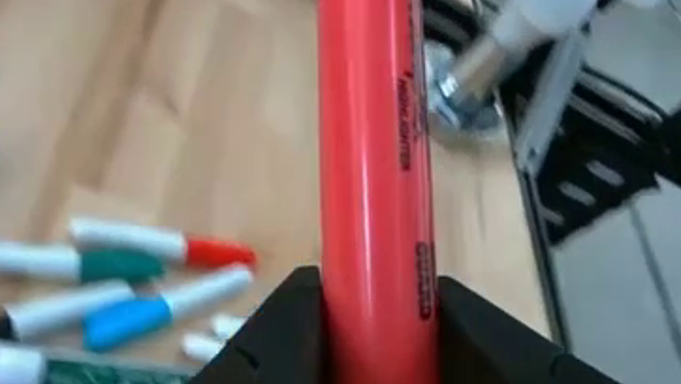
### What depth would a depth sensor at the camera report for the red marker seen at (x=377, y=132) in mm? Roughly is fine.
It's roughly 93 millimeters from the lens.

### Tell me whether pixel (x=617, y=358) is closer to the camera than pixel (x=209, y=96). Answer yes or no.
No

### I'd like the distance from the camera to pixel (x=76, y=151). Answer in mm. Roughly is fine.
Pixel (x=76, y=151) sits about 297 millimeters away.

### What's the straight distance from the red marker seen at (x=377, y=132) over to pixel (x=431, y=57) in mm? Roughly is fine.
Around 425 millimeters.

